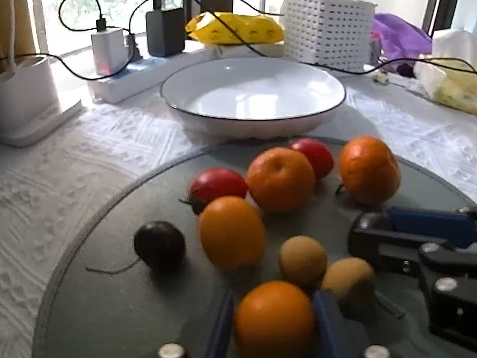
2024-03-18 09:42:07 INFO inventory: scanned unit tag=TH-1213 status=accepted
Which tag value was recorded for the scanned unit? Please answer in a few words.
TH-1213

How wide is the dark plum near [160, 244], so I know how far to open the claw? I need it in cm.
2.9 centimetres.

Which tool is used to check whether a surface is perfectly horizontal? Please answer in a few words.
A spirit level

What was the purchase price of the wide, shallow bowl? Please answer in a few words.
The photo cannot show that.

Which object has the greater depth, the glossy white bowl near [254, 96] or the dark plum near [160, 244]?
The glossy white bowl.

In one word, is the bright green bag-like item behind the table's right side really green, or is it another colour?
Purple

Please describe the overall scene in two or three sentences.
Several small, rounded fruit-like objects in orange, red, brown and black rest on a dark round mat, with parts of a gripper in view. A white bowl with a dark rim stands behind them on a patterned white tablecloth. Power plugs, cables, a woven-looking white basket and colourful packaging are visible in the background.

